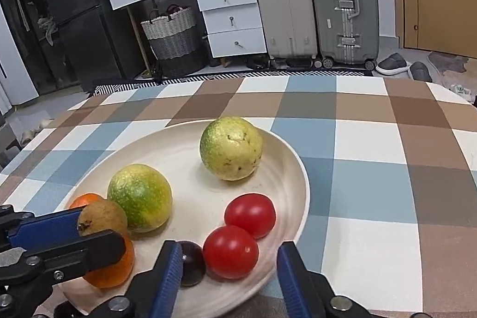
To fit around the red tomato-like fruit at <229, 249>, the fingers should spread 3 cm.
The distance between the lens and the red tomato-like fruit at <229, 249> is 15 cm.
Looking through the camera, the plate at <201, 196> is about 22 cm away.
